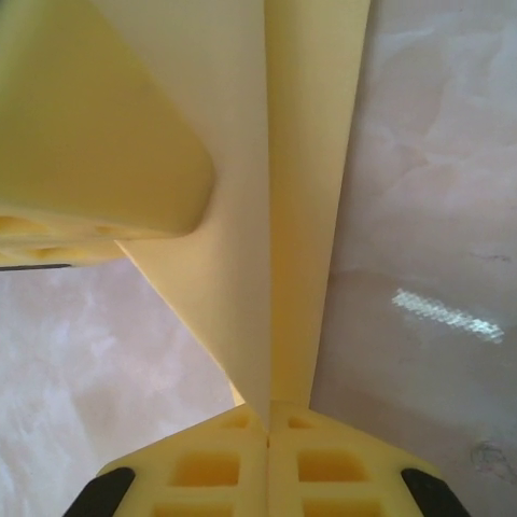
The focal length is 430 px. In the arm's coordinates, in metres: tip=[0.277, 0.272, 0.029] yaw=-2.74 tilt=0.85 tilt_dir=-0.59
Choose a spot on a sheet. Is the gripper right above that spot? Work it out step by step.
Sheet: at (301, 162)
Where the gripper would land: (311, 413)
Offset right in the picture ~ 0.007 m (as if seen from straight overhead; perspective puts the point's pixel left of the landing spot)
Offset up in the picture ~ 0.062 m
Picture right, in the arm's axes = (cos(yaw), sin(yaw)) = (cos(-2.74), sin(-2.74)) = (-0.920, -0.391)
Picture up, in the arm's axes = (-sin(yaw), cos(yaw)) = (0.391, -0.920)
Move = offset right * picture right + offset up * picture up = 0.007 * (-0.920, -0.391) + 0.062 * (0.391, -0.920) = (0.018, -0.060) m
Target = tip + move = (0.277, 0.272) + (0.018, -0.060) = (0.295, 0.212) m
Distance to move = sqrt(0.018**2 + (-0.060)**2) = 0.063 m
Lined up (within 0.02 m)? 0.063 >= 0.02, so no
